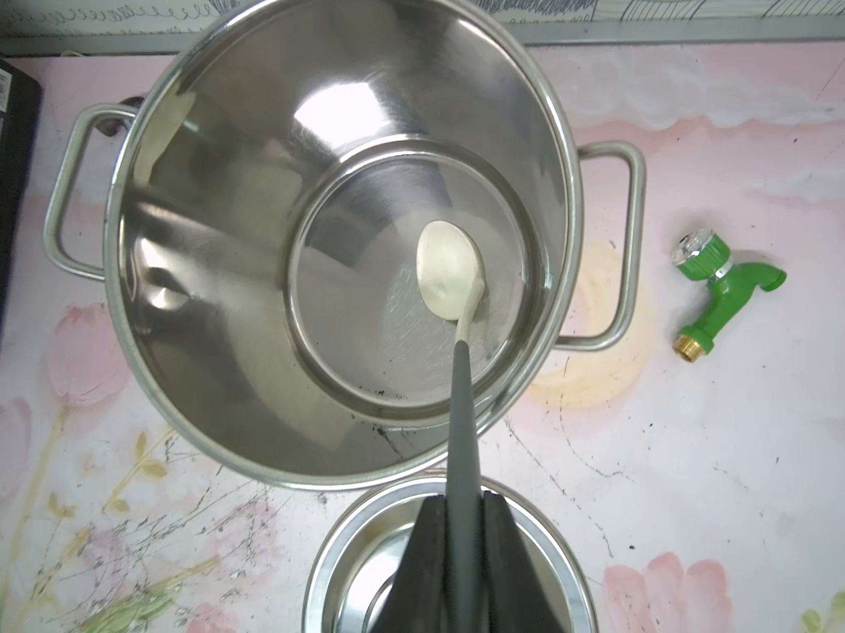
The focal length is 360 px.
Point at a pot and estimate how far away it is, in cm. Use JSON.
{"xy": [204, 248], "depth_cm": 26.0}
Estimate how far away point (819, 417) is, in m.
0.305
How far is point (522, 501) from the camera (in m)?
0.323
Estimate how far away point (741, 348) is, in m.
0.317
